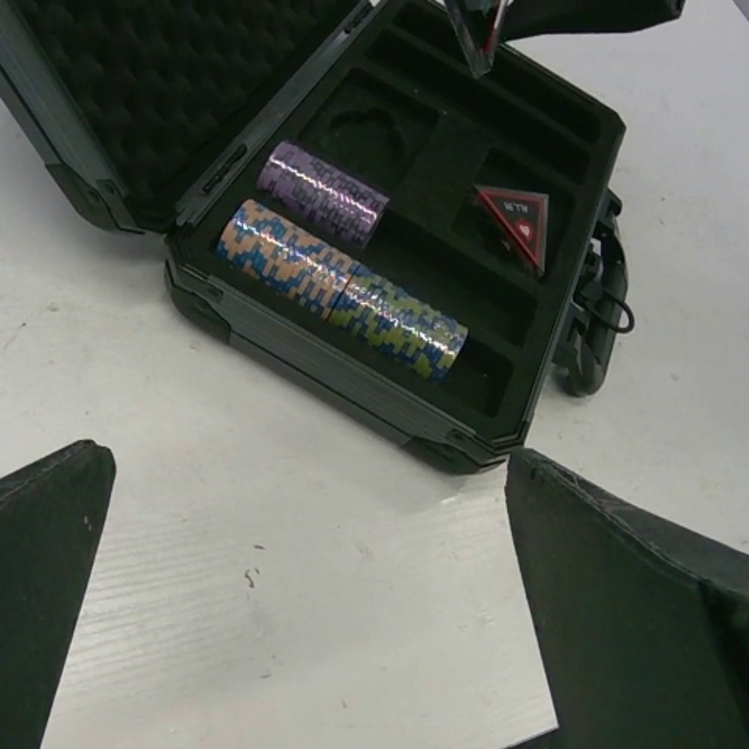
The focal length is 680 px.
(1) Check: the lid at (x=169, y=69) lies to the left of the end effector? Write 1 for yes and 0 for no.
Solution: 1
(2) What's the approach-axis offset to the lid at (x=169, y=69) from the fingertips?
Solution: About 25.4 centimetres.
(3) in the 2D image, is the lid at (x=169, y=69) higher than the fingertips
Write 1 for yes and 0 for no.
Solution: 1.
